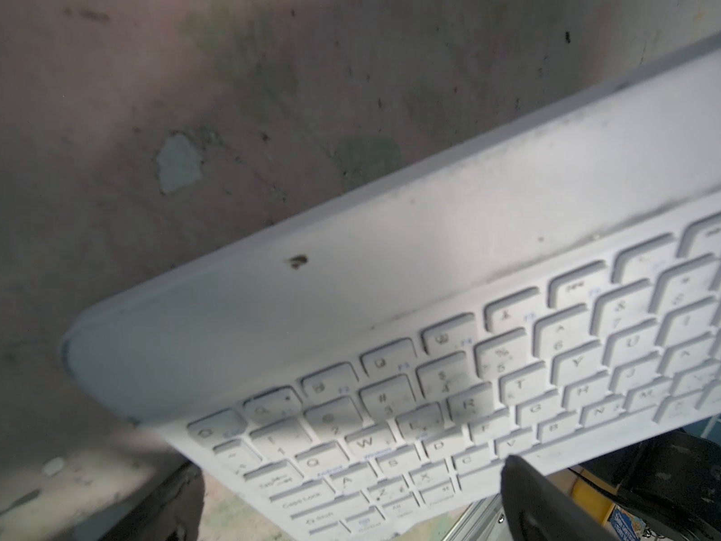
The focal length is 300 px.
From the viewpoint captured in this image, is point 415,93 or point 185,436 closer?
point 185,436

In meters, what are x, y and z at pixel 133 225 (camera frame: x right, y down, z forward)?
(-0.049, -0.009, 0.064)

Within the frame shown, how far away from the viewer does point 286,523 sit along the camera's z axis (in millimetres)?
103

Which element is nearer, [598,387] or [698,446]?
[598,387]

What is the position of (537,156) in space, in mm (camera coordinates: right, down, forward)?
(35, -21, 62)

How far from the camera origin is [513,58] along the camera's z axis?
0.13 m

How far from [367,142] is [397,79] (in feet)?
0.07

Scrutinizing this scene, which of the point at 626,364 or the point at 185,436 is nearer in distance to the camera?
the point at 185,436

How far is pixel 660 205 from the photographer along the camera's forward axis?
71mm

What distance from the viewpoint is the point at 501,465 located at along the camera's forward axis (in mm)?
112

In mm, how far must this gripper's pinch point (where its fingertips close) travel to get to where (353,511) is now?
31

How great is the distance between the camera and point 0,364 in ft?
0.18

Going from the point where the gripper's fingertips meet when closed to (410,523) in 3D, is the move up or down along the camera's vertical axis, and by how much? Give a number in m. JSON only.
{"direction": "down", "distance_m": 0.043}

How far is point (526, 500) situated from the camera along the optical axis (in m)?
0.08

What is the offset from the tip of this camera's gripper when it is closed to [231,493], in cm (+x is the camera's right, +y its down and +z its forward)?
(-4.2, 1.6, 0.6)

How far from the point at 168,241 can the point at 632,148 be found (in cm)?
10.1

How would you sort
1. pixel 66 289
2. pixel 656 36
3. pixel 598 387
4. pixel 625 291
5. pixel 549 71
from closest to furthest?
pixel 66 289
pixel 625 291
pixel 598 387
pixel 549 71
pixel 656 36

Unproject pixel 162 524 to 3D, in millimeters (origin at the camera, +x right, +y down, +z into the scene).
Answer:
(-45, 54, 64)

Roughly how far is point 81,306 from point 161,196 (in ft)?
0.09

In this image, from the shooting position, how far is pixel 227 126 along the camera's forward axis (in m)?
0.07

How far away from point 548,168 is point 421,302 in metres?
0.04

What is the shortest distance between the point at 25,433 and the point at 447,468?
118mm

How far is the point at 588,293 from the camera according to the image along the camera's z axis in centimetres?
8.1

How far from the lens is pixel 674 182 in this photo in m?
0.07

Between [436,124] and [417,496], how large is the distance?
129 millimetres

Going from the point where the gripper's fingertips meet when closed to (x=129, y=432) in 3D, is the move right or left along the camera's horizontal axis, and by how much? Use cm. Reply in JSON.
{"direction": "left", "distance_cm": 5.7}

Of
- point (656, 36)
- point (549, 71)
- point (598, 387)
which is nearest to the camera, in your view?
point (598, 387)
